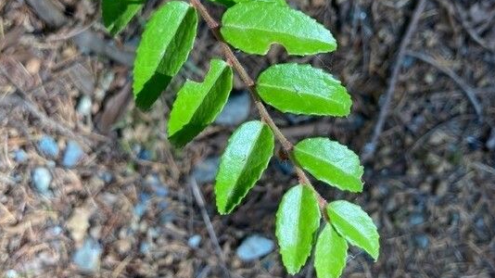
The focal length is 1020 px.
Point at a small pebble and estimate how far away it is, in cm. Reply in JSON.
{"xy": [254, 247], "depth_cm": 83.7}
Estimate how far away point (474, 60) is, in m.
0.88
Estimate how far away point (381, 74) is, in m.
0.86
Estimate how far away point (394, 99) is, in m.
0.86
